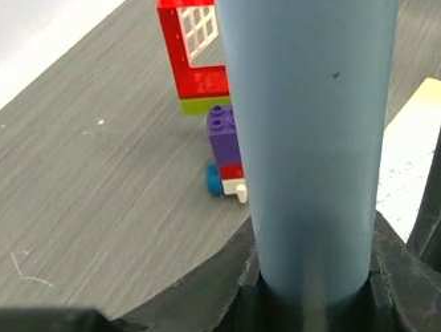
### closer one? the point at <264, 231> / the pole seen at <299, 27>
the pole seen at <299, 27>

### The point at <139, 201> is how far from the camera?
~53.0 centimeters

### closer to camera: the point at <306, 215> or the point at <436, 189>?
the point at <306, 215>

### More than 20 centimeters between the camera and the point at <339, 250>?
nope

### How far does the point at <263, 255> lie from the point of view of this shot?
~9.6 centimeters

